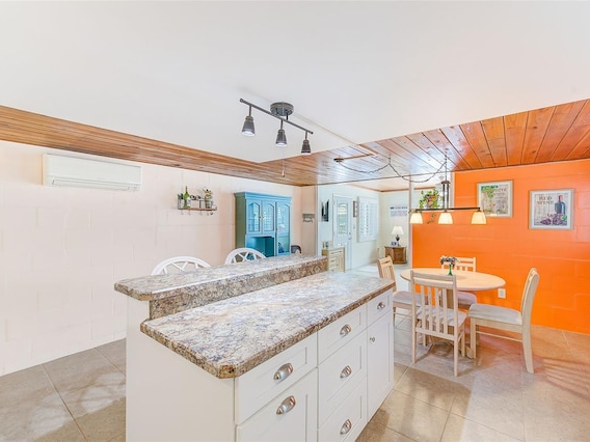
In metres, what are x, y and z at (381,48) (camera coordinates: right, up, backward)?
(0.40, 0.80, -1.24)

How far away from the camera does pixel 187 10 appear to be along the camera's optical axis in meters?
1.05

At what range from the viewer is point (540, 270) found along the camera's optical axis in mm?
3414

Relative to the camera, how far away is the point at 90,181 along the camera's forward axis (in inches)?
117

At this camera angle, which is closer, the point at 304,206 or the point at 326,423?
the point at 326,423

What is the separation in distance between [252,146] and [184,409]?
2.30 m

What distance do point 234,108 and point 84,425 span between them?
2439mm

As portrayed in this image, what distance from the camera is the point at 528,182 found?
3.47m

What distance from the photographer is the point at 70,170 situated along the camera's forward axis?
2.84 m

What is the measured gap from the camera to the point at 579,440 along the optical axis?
169 centimetres

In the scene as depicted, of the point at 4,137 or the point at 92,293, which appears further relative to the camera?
the point at 92,293

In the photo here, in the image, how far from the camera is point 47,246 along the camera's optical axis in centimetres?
283

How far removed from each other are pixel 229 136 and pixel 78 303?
2.46m

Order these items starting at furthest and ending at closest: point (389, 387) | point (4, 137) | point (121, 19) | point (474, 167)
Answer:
point (474, 167) > point (4, 137) > point (389, 387) > point (121, 19)

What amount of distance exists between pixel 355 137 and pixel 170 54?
1.60 metres

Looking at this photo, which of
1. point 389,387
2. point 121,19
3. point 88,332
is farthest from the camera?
point 88,332

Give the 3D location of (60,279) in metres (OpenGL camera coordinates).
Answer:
(-2.43, -0.61, -2.91)

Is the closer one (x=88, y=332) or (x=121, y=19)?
(x=121, y=19)

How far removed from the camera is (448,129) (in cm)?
222

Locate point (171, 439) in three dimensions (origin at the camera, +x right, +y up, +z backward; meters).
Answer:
(-0.53, -0.94, -1.19)

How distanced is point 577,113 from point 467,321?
2.61 meters

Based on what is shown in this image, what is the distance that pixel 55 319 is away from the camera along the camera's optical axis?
113 inches

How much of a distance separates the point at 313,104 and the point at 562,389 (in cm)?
302
